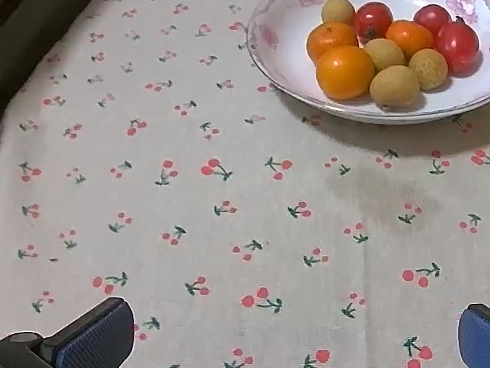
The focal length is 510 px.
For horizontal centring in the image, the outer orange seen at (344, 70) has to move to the left.
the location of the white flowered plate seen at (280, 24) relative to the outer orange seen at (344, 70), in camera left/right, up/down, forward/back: 4.1 centimetres left, 4.8 centimetres up and 5.6 centimetres forward
